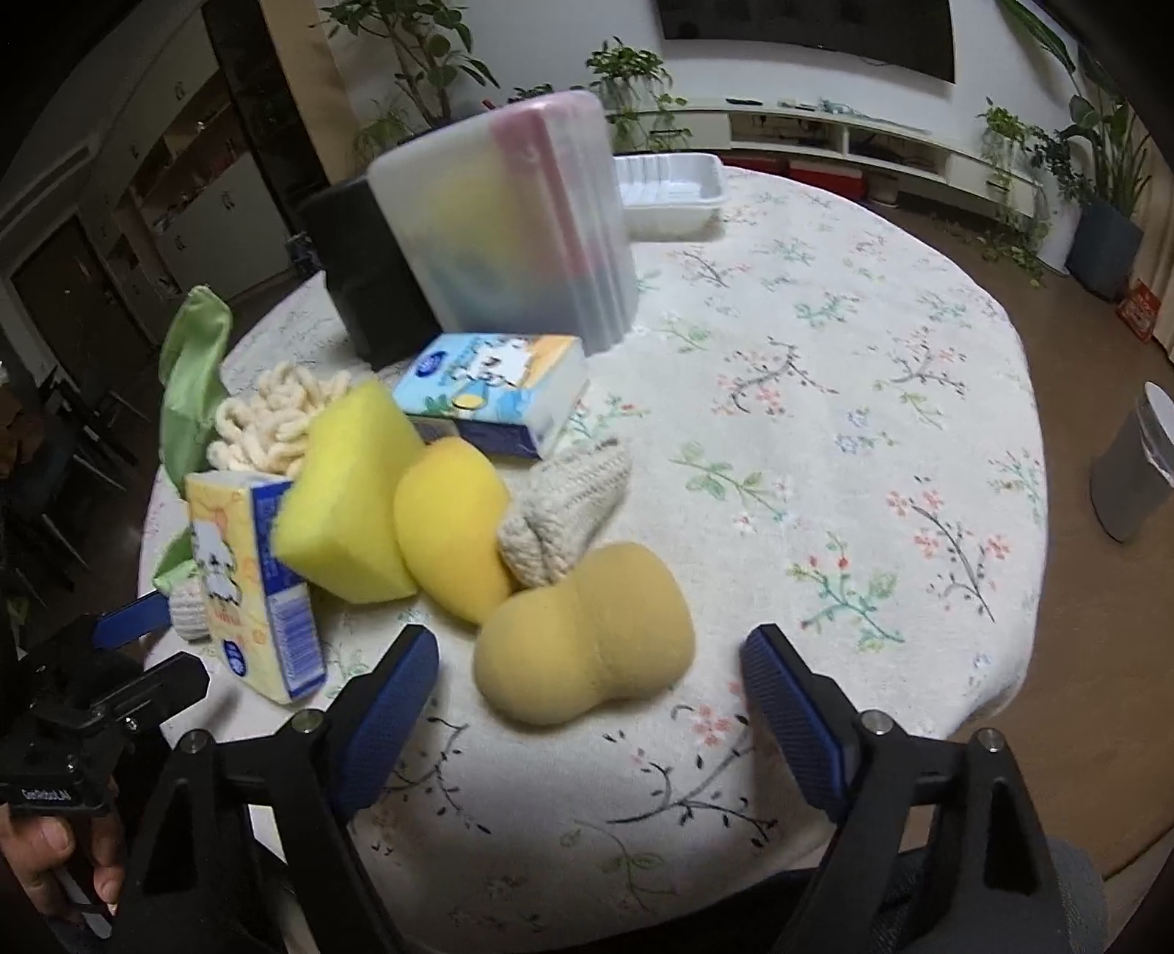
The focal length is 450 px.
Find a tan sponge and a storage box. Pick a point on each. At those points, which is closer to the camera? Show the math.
Tan sponge: pixel (588, 646), depth ~ 9.5 cm
Storage box: pixel (514, 228), depth ~ 15.8 cm
Depths: 9.5 < 15.8
Closer to the camera: tan sponge
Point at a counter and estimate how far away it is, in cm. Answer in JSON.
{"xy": [844, 412], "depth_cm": 16.1}
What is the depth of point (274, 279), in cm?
215.9
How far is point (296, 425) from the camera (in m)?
0.13
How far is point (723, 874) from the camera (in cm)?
8.3
